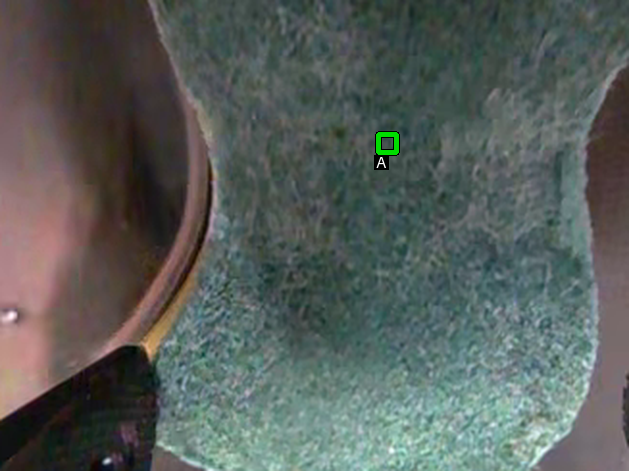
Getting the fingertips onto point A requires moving 0 cm to the right, 4 cm up and 0 cm forward.
